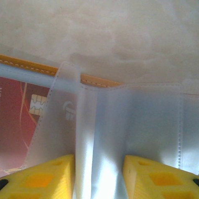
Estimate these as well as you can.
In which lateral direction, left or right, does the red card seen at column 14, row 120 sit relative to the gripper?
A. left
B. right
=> A. left
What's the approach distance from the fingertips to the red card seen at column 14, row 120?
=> 0.9 centimetres
